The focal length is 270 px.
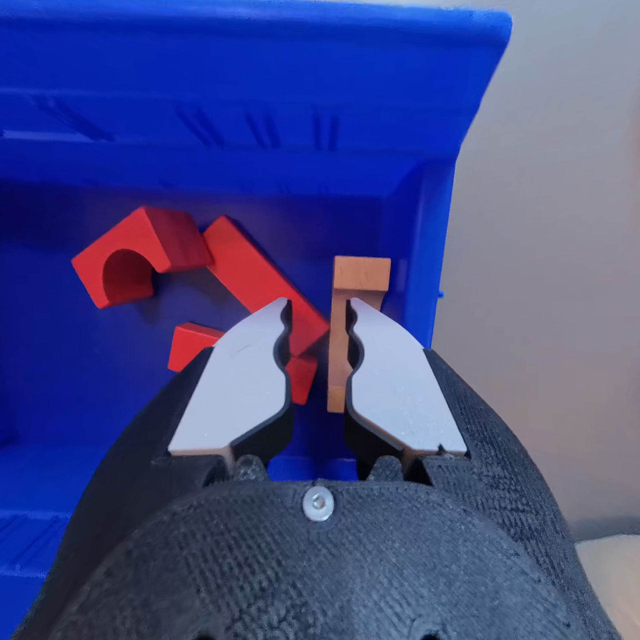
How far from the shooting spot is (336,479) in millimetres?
182

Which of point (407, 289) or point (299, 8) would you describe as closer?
point (299, 8)

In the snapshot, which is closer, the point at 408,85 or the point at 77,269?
the point at 408,85

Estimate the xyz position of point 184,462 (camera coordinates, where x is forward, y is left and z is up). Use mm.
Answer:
(60, 30, -32)

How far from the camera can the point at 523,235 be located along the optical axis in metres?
0.168

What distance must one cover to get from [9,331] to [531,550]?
0.932ft

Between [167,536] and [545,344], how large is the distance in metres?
0.225

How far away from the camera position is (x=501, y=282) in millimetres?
174

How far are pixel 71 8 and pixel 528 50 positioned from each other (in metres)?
0.207

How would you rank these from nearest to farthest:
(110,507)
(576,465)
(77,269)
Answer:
(110,507) → (77,269) → (576,465)

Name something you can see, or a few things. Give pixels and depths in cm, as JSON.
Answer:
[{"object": "blue bin", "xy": [242, 86], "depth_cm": 8.2}, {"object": "orange-brown arch block", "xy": [361, 273], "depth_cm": 14.4}]

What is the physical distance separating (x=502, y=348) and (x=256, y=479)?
188 mm

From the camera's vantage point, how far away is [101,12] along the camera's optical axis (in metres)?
0.063

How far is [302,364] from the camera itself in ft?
0.561

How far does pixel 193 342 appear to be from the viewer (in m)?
0.166

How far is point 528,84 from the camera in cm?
15.1

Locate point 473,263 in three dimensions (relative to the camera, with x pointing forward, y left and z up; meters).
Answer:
(0.172, -0.099, 0.036)

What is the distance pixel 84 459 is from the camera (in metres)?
0.189
